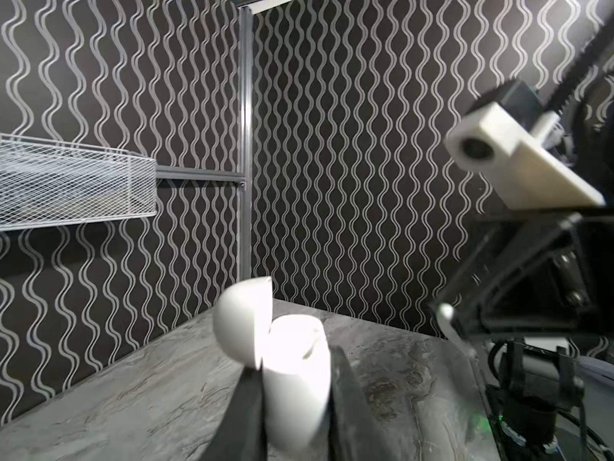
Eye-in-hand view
Question: Quick one: the spot at <506, 384> nearer the lens than the spot at <581, 228>? True or false?
Answer: false

Question: Quick one: the spot at <461, 195> nearer the lens than the spot at <10, 195>? True or false?
Answer: false

Question: Quick one: the spot at <124, 131> nearer the lens than the spot at <554, 228>? True or false?
Answer: false

Question: distance from camera to the spot at <297, 302>? A rough figure will do. Don't use digits.
Answer: ninety-five centimetres

Question: How much is the distance from the spot at <297, 302> to the spot at <581, 228>? A rough figure will do. Don't use digits.
Answer: eighty-six centimetres

Question: Could you tell me how far apart the spot at <554, 228> and the spot at <124, 131> really are? A rough figure will do. Don't use digits.
Answer: seventy-three centimetres

Question: How far is it from the spot at <461, 195> over to the spot at <10, 195>? A rough figure will do. Don't use digits.
Answer: eighty-seven centimetres

